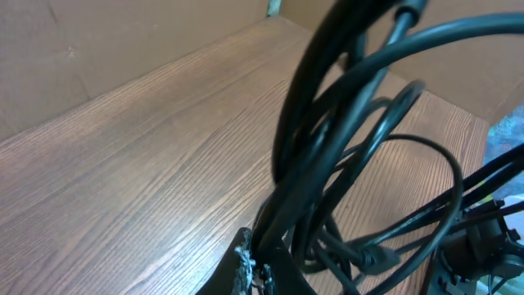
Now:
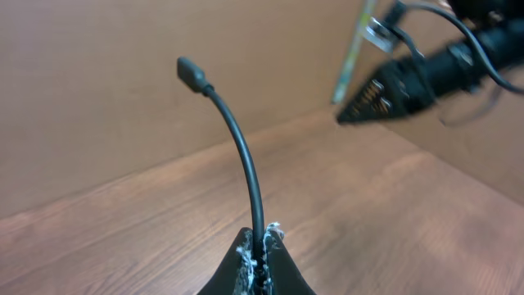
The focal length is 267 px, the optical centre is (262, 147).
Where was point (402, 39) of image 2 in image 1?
moved
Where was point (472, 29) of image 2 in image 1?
moved
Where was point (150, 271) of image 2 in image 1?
[80, 256]
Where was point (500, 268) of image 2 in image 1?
[443, 164]
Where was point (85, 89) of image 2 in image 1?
out of view
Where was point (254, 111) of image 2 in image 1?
[176, 29]
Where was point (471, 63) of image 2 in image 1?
moved
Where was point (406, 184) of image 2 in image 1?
hidden
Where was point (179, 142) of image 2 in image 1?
[80, 82]
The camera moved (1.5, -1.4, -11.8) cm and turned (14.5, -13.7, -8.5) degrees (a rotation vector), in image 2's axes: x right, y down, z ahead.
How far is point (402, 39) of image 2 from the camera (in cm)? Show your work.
Match in image 1: it moved, so can't triangulate
Depth: about 31.3 cm
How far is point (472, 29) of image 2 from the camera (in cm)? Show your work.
Match in image 1: it moved, so can't triangulate
Depth: about 27.9 cm
